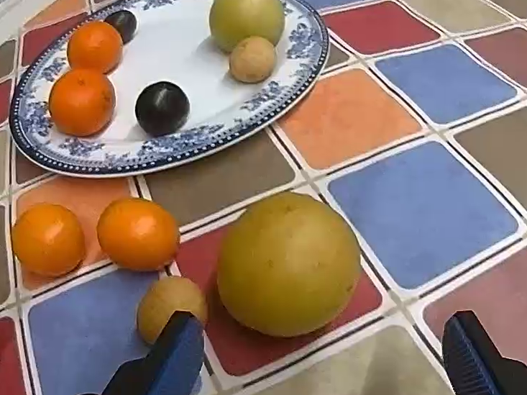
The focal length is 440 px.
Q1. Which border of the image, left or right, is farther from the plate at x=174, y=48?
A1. right

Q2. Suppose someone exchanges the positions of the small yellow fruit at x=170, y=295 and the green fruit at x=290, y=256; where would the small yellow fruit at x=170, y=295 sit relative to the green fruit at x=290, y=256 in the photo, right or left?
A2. right

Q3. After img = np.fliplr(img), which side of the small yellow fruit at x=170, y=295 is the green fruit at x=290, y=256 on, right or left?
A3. left

